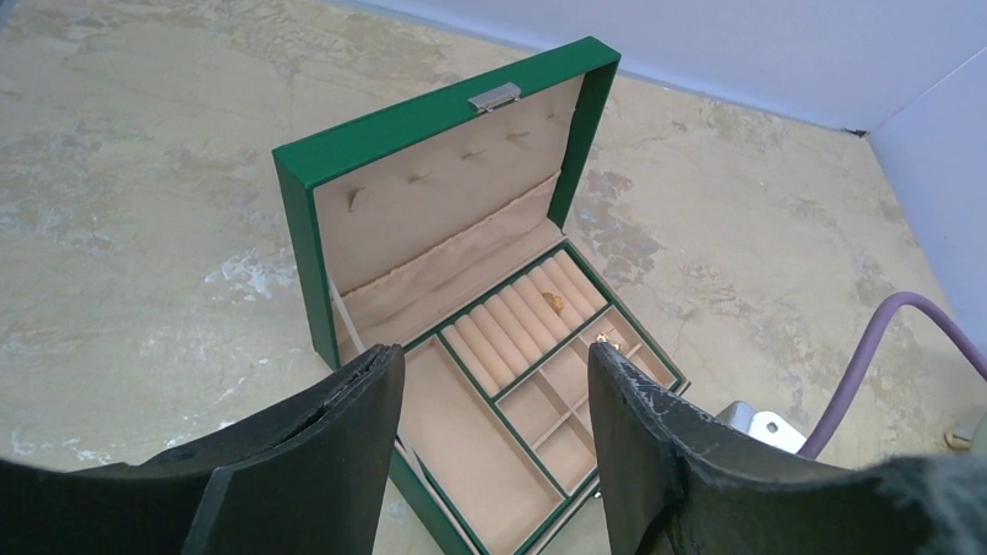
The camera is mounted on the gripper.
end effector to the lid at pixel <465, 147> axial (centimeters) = 18.5
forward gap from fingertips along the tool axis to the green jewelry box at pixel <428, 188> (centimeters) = 16.5
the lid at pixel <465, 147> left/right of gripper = left
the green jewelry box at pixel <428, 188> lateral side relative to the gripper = left
